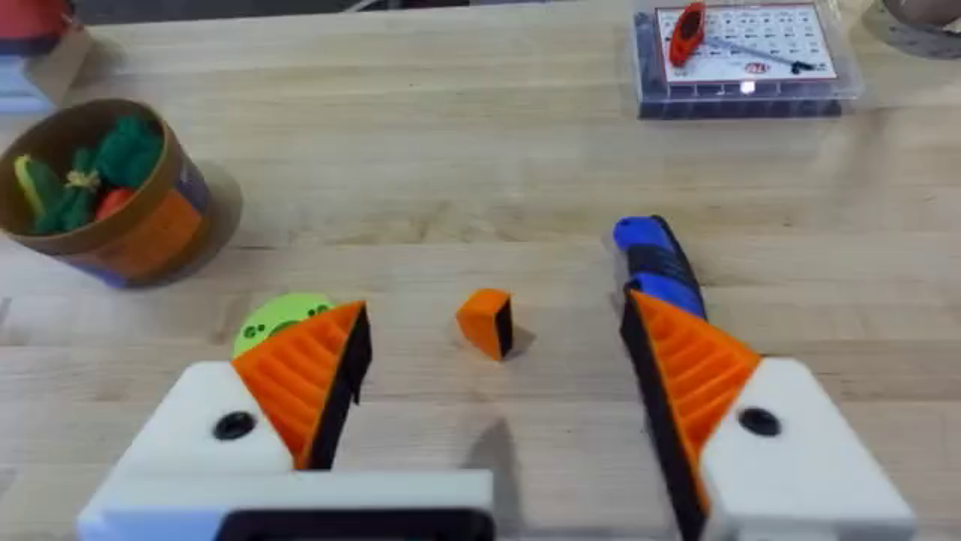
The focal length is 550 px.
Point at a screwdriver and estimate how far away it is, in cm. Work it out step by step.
Position in the image: (655, 259)
Edges: (621, 289), (686, 257)
Span in the image = sqrt((686 - 621)^2 + (289 - 257)^2) = 72 px
True span: about 5.5 cm
Distance = focal length * true span / span in the image = 550 * 5.5 / 72 = 42.0 cm
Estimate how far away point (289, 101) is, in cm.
57.3
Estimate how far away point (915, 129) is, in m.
0.496
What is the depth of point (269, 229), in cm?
49.8
